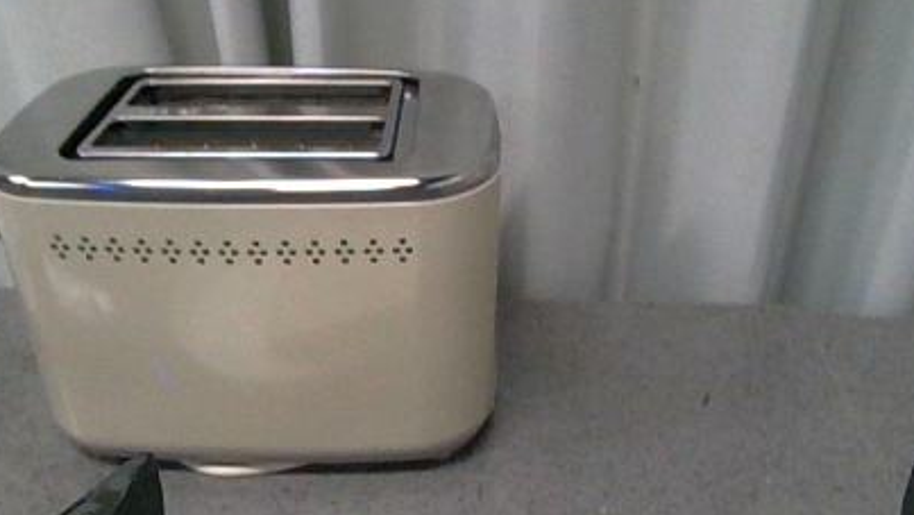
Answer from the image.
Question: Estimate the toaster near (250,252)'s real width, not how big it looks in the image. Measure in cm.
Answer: 23.3cm

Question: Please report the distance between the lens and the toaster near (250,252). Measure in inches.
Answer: 16.5in

